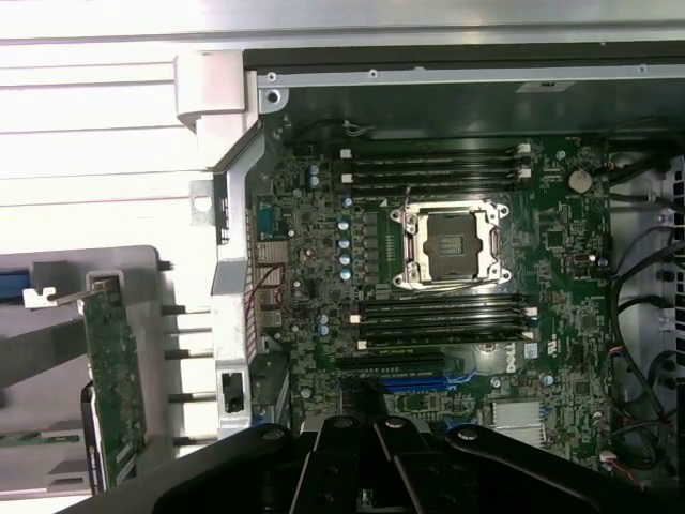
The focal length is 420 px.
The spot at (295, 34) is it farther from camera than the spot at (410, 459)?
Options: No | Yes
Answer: Yes
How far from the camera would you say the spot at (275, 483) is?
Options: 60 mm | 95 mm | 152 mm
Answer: 95 mm
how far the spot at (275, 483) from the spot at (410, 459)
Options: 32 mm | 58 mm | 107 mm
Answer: 32 mm
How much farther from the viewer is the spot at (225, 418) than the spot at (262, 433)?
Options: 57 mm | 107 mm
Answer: 107 mm
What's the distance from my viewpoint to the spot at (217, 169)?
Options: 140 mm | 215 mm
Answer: 215 mm
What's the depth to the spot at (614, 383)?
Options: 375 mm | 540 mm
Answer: 375 mm
